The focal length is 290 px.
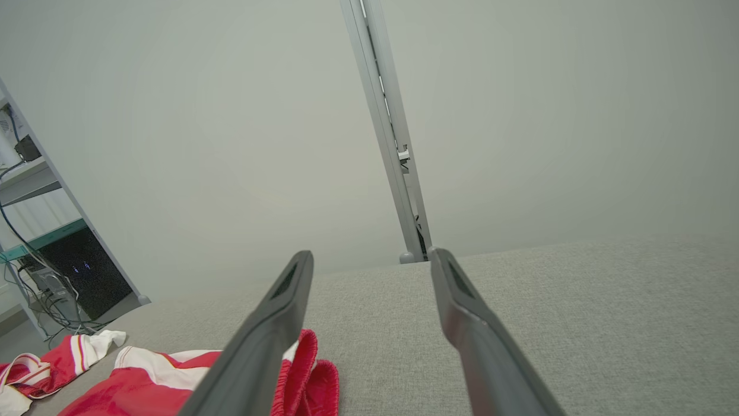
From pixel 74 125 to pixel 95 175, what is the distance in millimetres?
141

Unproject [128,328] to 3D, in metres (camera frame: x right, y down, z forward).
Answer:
(-0.435, 0.217, 0.512)

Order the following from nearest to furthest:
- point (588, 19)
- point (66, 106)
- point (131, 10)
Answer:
1. point (588, 19)
2. point (131, 10)
3. point (66, 106)

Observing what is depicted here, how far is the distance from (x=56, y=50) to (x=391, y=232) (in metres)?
0.952

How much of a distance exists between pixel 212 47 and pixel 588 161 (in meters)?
0.824

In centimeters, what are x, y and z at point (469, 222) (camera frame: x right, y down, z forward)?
(23.2, 3.4, 68.7)

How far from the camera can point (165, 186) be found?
78.4 cm

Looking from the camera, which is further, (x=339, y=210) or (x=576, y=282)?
(x=339, y=210)

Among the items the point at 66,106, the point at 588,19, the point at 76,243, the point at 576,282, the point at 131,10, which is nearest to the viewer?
the point at 576,282

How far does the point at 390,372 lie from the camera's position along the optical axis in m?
0.263

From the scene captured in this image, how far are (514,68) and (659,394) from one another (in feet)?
1.748

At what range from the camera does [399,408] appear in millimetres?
229

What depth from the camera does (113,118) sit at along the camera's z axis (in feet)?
2.391

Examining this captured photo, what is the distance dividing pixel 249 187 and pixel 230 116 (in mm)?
176

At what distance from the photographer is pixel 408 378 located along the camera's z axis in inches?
9.93

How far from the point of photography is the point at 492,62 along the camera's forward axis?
1.804 feet

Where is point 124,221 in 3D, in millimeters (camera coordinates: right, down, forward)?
(-733, 40, 855)

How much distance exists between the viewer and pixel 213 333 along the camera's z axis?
1.319 feet

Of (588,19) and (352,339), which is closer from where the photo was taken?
(352,339)

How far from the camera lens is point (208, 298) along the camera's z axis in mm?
528

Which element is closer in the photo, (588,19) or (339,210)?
(588,19)

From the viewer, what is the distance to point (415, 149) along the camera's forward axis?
2.122ft

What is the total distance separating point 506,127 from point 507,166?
8.1cm
